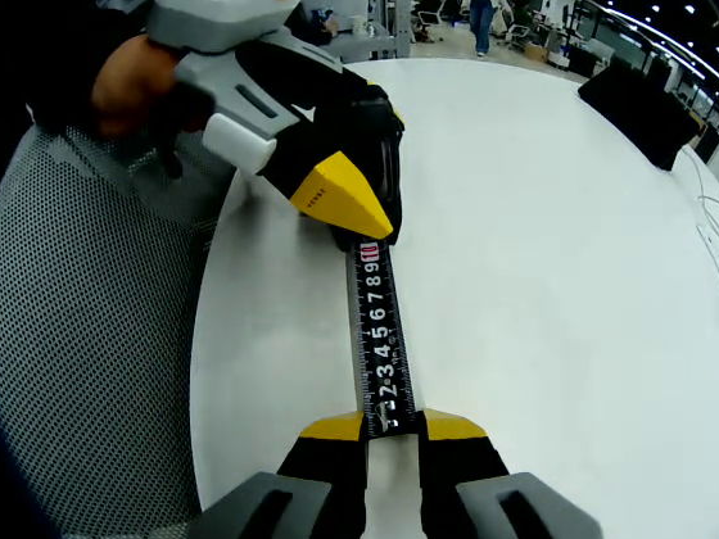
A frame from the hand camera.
Does the tape measure measure less than 0.04 m from side to side? Format: JSON -> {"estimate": true}
